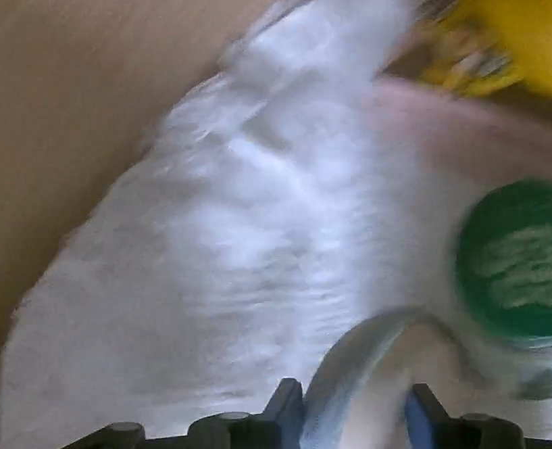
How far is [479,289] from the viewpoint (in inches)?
6.52

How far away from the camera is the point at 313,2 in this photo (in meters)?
0.286

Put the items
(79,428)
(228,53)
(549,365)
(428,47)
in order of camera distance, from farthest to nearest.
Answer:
(228,53) > (428,47) > (79,428) > (549,365)

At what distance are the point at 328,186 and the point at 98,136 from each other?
128 millimetres

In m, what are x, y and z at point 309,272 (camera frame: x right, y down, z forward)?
(0.018, 0.026, 0.271)

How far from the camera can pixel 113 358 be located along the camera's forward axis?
217 mm

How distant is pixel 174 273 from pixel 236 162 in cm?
6.4

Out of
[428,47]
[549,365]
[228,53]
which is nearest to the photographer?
[549,365]

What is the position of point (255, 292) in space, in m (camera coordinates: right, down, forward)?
(-0.010, 0.034, 0.256)

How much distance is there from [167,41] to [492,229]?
0.183 m

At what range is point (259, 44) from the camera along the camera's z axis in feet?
0.931

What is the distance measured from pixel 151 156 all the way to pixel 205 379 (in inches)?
4.40

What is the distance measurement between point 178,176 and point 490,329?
16.0cm

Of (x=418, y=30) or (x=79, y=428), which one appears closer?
(x=79, y=428)

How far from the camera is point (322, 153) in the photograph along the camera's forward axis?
0.926 ft

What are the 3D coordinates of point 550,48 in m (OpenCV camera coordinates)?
(0.110, -0.076, 0.180)

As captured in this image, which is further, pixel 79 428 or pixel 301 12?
pixel 301 12

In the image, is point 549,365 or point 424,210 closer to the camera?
point 549,365

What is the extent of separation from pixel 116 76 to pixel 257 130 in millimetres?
80

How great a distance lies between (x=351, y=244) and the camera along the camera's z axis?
0.911 feet

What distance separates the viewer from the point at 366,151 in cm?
29.7

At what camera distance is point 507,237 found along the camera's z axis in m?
0.170

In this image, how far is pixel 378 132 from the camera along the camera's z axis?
29.7 cm
